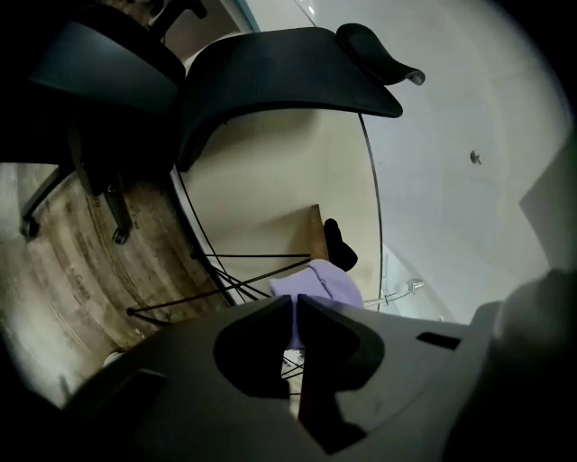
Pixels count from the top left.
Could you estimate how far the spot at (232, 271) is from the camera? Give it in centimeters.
approximately 68.4 centimeters
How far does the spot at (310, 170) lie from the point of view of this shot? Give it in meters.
approximately 0.504 meters
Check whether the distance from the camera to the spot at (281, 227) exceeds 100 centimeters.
no
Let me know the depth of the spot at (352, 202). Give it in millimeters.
approximately 537 millimeters
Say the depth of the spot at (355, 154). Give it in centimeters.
approximately 46.7 centimeters
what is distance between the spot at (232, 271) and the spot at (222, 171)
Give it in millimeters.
approximately 500 millimeters
